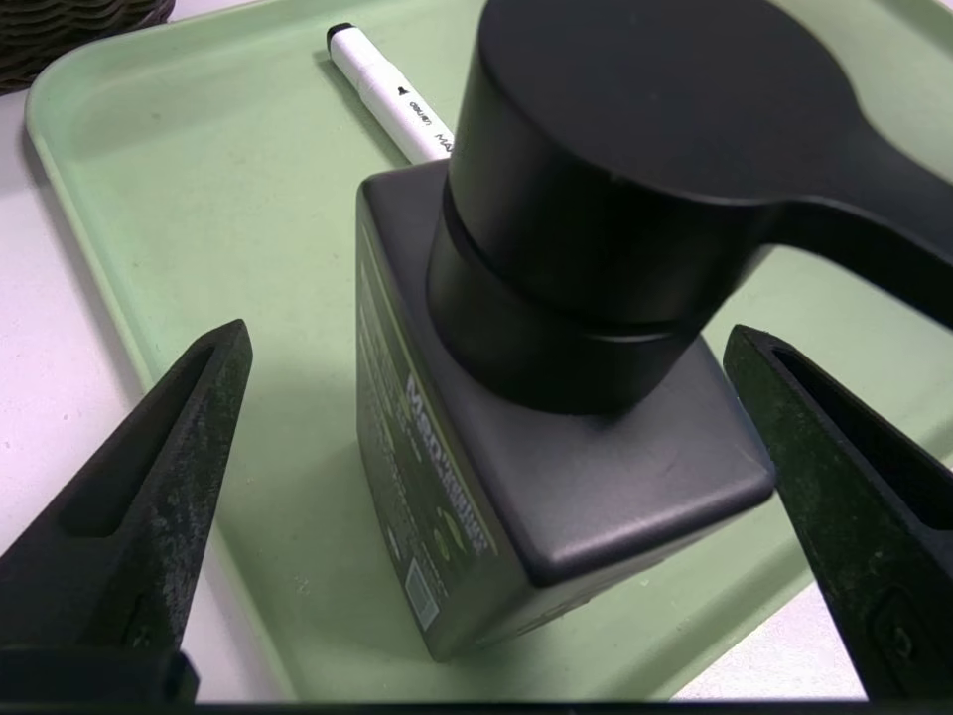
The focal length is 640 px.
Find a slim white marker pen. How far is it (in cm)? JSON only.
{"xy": [421, 135], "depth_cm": 21.5}
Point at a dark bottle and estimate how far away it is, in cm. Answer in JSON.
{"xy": [668, 147], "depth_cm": 4.6}
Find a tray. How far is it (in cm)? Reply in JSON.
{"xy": [209, 140], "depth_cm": 22.6}
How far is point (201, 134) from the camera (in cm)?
22.7
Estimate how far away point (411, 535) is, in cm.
11.4
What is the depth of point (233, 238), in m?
0.206
